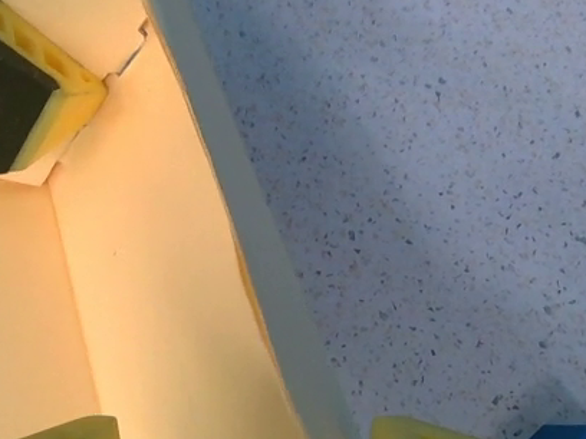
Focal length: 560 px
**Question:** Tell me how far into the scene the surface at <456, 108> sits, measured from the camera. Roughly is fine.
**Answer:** 31 centimeters.

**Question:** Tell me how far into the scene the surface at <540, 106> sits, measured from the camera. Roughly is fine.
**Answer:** 32 centimeters.

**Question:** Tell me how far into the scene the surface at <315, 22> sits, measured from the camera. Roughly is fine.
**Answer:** 31 centimeters.

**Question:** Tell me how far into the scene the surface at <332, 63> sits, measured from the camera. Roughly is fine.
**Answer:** 30 centimeters.

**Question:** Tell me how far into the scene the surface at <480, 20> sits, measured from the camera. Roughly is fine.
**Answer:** 33 centimeters.

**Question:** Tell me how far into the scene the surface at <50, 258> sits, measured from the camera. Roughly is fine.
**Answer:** 21 centimeters.

